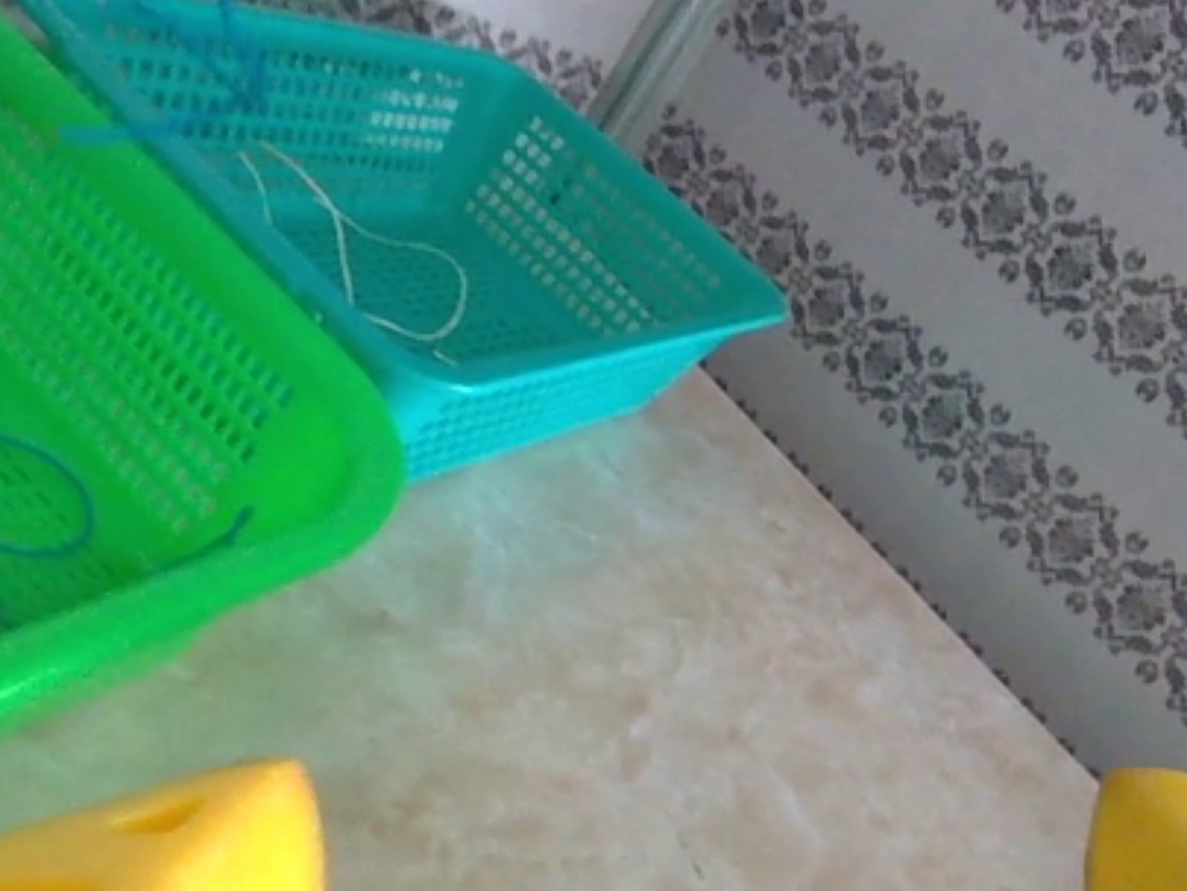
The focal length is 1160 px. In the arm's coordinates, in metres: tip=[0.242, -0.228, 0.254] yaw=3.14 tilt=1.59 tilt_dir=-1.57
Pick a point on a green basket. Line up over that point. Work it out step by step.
Green basket: pixel (33, 361)
Spot straight below the gripper: below the picture
Offset right in the picture: about -0.150 m
Offset up in the picture: about 0.307 m
Picture right, in the arm's axes = (cos(yaw), sin(yaw)) = (cos(3.14), sin(3.14)) = (-1.000, 0.002)
Picture up, in the arm's axes = (-sin(yaw), cos(yaw)) = (-0.002, -1.000)
Move = offset right * picture right + offset up * picture up = -0.150 * (-1.000, 0.002) + 0.307 * (-0.002, -1.000) = (0.149, -0.307) m
New position = tip + move = (0.242, -0.228) + (0.149, -0.307) = (0.391, -0.535) m
Distance to move = sqrt(0.149^2 + (-0.307)^2) = 0.341 m
Already lined up (within 0.02 m)? 0.341 >= 0.02, so no
